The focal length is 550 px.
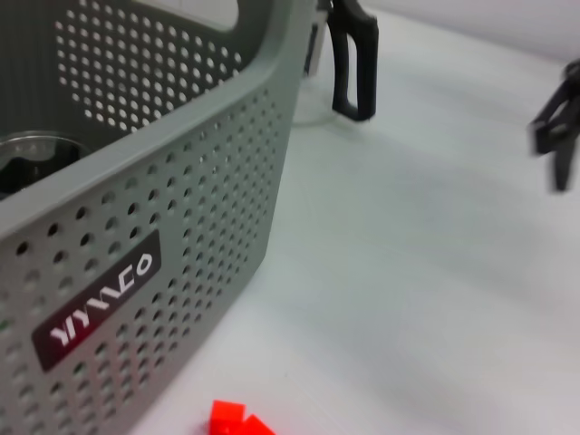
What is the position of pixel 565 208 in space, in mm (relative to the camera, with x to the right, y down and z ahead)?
(240, -11, 474)

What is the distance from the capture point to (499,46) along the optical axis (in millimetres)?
794

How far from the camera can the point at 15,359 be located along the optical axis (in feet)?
0.535

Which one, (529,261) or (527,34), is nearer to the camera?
(529,261)

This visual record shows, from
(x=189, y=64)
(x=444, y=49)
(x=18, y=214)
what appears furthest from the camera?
(x=444, y=49)

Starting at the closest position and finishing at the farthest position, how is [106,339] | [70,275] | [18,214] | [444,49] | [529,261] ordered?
[18,214] → [70,275] → [106,339] → [529,261] → [444,49]

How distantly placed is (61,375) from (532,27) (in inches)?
32.32

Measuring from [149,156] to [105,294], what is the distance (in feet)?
0.164

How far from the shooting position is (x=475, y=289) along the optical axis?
1.230 feet

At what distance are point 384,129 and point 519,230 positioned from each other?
0.169 metres

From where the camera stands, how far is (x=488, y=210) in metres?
0.456

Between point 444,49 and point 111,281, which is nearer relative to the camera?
point 111,281

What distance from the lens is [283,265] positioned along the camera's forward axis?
0.367 m

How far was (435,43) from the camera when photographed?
2.528 ft

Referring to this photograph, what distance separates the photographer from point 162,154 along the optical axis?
19.0cm

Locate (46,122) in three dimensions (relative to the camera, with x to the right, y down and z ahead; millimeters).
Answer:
(-181, -75, 425)

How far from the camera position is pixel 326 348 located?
1.043 ft

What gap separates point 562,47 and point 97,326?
2.680ft

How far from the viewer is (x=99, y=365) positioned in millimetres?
205

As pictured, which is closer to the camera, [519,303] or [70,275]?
[70,275]

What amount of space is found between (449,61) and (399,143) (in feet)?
0.852

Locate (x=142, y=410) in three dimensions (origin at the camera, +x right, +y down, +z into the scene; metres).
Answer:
(-0.065, 0.087, 0.255)

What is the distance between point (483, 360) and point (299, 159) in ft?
0.748
